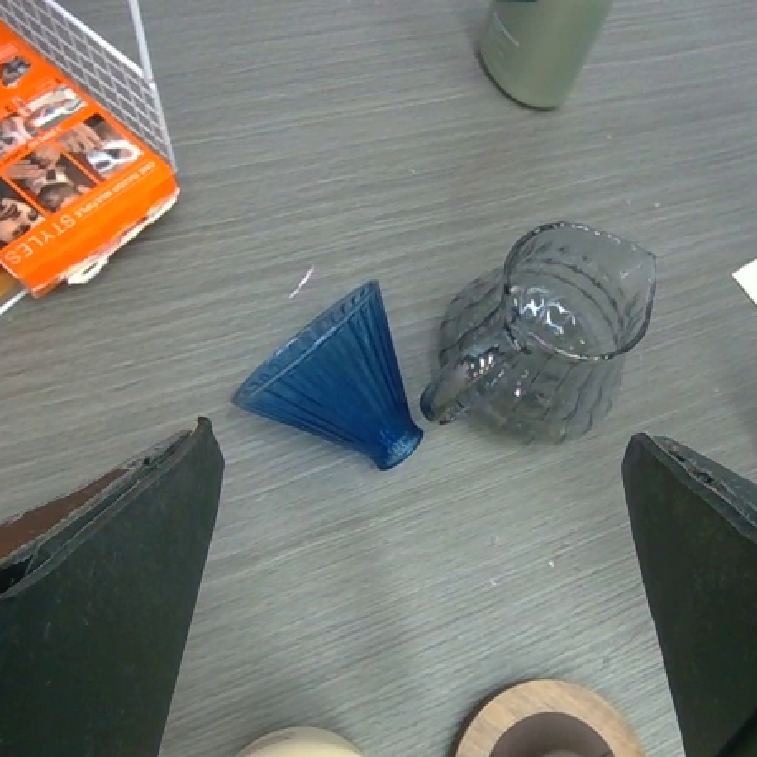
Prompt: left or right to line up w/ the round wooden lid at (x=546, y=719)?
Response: Pretty sure it's right.

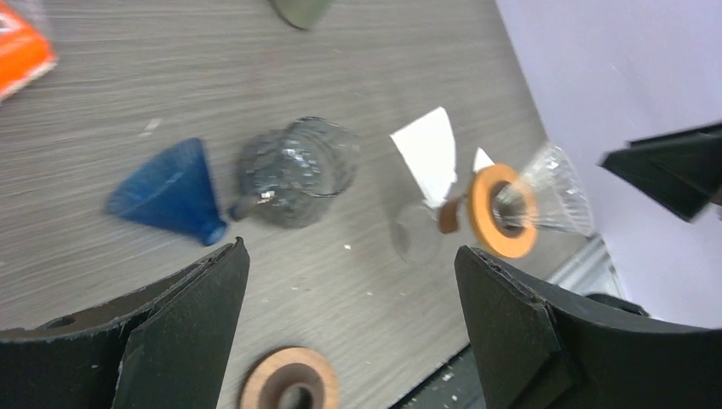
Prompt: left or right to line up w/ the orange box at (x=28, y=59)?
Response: Pretty sure it's left.

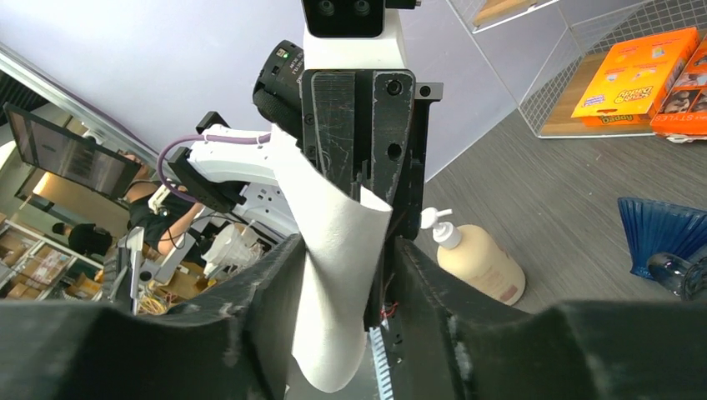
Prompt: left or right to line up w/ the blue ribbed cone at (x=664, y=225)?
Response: Pretty sure it's right.

